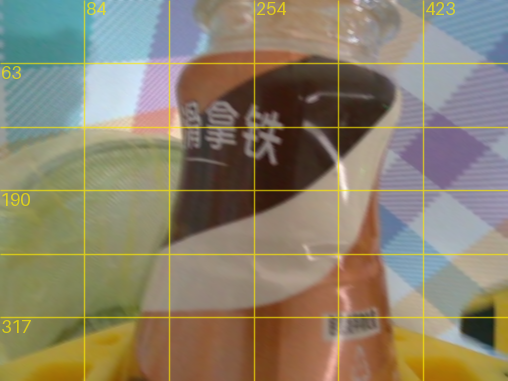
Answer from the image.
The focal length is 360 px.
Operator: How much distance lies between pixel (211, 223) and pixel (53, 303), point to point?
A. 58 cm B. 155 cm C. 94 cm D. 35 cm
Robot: D. 35 cm
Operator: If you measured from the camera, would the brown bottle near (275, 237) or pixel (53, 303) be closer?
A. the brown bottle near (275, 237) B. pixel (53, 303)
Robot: A. the brown bottle near (275, 237)
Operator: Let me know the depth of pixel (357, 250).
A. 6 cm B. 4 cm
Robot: A. 6 cm
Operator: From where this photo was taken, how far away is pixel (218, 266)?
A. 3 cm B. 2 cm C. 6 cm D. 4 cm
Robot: C. 6 cm
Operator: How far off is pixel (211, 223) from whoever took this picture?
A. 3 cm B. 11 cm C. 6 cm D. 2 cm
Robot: C. 6 cm
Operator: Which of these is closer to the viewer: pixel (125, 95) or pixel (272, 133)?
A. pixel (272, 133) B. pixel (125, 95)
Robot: A. pixel (272, 133)
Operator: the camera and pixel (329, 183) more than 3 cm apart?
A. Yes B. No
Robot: A. Yes
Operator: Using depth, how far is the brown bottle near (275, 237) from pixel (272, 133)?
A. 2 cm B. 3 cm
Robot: A. 2 cm
